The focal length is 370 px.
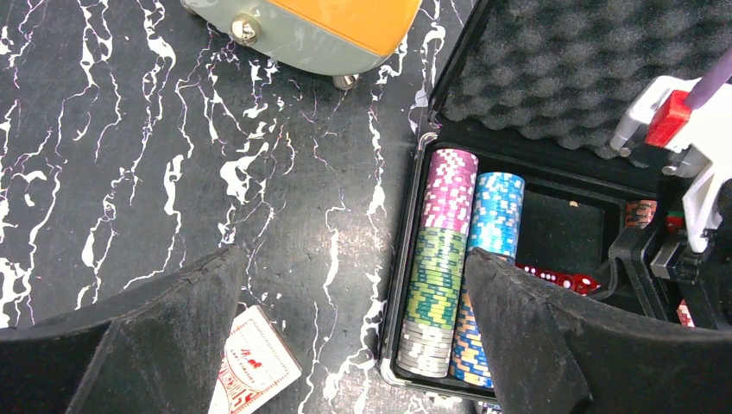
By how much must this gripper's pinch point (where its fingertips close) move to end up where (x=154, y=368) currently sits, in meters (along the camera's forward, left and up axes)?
(-0.064, 0.045, -0.019)

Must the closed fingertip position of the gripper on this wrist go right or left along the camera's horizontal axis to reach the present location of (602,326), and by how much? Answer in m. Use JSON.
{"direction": "right", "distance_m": 0.049}

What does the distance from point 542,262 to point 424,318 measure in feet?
0.450

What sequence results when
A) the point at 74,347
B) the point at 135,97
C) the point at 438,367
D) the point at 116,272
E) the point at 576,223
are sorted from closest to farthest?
the point at 74,347, the point at 438,367, the point at 116,272, the point at 135,97, the point at 576,223

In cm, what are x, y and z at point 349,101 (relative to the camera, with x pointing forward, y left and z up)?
(35.0, 0.9, 10.3)

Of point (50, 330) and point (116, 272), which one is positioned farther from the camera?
point (116, 272)

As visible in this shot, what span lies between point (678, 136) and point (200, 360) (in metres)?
0.213

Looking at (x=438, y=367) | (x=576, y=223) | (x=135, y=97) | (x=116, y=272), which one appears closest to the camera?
(x=438, y=367)

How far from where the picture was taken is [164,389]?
3.54 inches

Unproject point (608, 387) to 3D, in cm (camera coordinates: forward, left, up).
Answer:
(6.5, -4.4, -3.1)

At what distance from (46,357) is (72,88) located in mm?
355

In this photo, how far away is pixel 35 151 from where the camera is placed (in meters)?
0.306

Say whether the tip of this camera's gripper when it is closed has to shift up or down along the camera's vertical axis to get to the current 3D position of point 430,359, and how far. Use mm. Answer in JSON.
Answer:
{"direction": "down", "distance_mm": 91}

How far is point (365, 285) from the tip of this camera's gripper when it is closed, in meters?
0.179

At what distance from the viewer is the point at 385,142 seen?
34.7 centimetres

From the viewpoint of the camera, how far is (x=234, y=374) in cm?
27.9

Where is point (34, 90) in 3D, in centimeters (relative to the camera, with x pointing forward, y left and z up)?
(31.4, 27.7, 10.3)

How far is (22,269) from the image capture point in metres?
0.290

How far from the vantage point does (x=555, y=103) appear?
0.937 feet

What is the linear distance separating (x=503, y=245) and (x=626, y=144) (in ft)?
0.418

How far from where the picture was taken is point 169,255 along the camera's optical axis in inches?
12.05

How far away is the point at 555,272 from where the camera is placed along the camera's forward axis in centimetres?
33.6

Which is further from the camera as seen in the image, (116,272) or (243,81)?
(243,81)

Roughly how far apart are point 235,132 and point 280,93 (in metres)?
0.055

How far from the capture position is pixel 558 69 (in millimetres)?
261

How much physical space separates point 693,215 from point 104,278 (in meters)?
0.389
